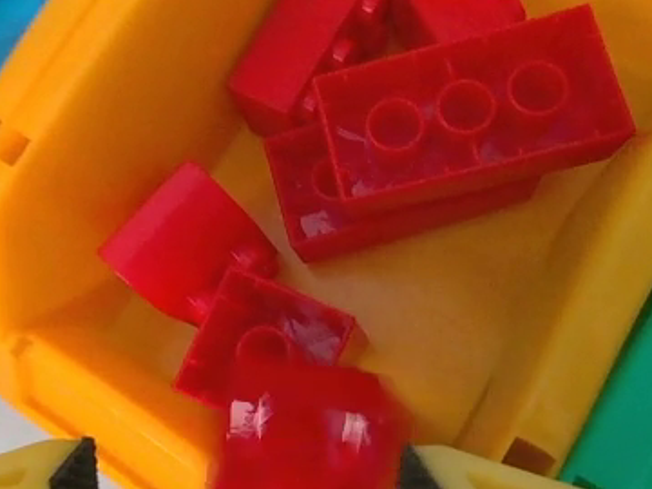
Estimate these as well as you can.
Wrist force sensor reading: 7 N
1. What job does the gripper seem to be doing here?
It seems to be picking up red toy bricks from the bin or putting them into it.
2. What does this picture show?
It shows a close-up view of red toy bricks in a yellow-orange bin, with a gripper's fingers at the bottom on either side of a blurry red piece.
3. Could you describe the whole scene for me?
A yellow-orange plastic bin holds several red toy building bricks, some lying upside down with their hollow undersides showing. Two pale yellow gripper fingers with dark tips reach in from the bottom edge, with a blurry red piece between them. A bit of green shows at the right edge and a bit of blue in the top left corner.
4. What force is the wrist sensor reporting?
7 N
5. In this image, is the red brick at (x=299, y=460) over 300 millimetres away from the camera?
No.
